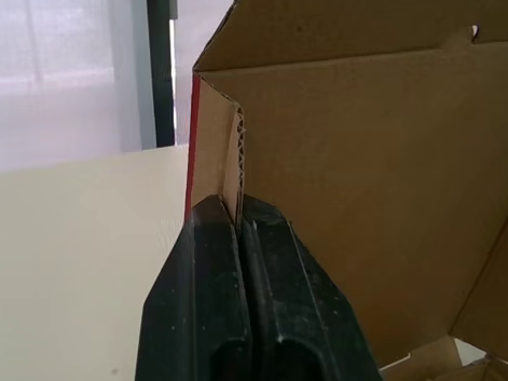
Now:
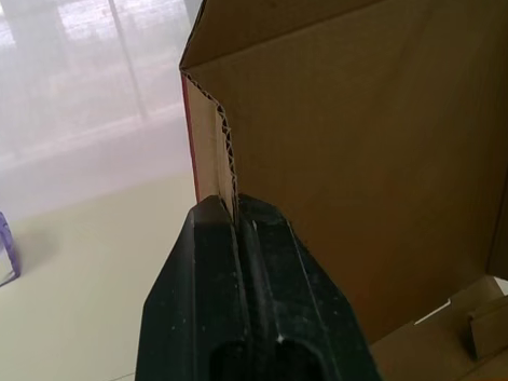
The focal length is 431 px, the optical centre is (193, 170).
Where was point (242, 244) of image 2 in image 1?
on the gripper
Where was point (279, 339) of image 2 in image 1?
on the gripper
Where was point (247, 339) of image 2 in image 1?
on the gripper
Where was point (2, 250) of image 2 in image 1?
out of view
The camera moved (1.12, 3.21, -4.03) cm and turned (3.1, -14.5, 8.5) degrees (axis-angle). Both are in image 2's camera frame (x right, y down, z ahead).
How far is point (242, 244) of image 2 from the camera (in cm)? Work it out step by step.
Same point in image 1: it moves with the camera, so can't triangulate
Depth by eye ≈ 7.4 cm
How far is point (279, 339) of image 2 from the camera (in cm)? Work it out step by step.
Same point in image 1: it moves with the camera, so can't triangulate
Depth by eye ≈ 5.8 cm
